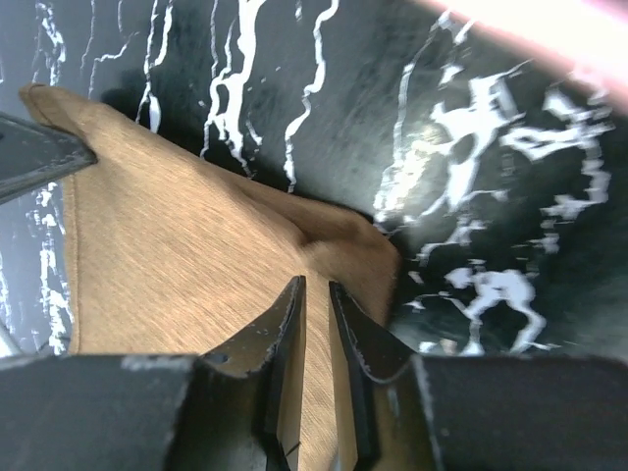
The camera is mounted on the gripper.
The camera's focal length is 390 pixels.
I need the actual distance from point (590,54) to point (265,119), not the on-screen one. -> 109 mm
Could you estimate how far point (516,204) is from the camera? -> 112 mm
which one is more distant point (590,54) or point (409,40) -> point (409,40)
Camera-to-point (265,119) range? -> 157 mm
